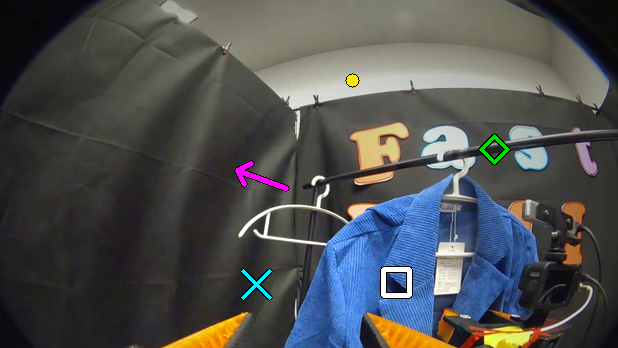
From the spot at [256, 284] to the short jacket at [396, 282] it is 67 centimeters.
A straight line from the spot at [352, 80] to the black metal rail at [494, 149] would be 195 centimeters long.
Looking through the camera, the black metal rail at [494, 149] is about 25 centimeters away.
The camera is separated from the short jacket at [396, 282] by 25 centimeters.
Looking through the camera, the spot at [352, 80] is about 194 centimeters away.
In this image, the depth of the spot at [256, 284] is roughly 75 centimeters.
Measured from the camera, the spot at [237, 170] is 82 centimeters away.
